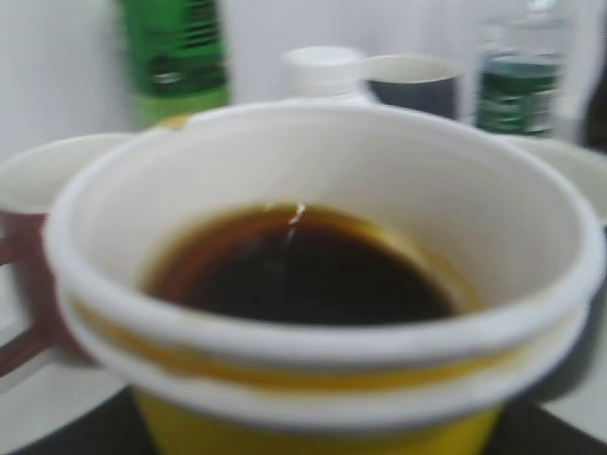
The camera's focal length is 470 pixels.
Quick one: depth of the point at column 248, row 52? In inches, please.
I'd estimate 15.0 inches.

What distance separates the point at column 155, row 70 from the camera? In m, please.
Around 0.244 meters.

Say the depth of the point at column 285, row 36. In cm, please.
I'd say 39.2 centimeters.

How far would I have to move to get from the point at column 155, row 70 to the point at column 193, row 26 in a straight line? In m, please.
That's roughly 0.031 meters.

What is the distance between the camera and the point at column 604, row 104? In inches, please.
Maybe 15.1 inches.

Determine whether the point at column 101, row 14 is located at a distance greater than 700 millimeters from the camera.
nope

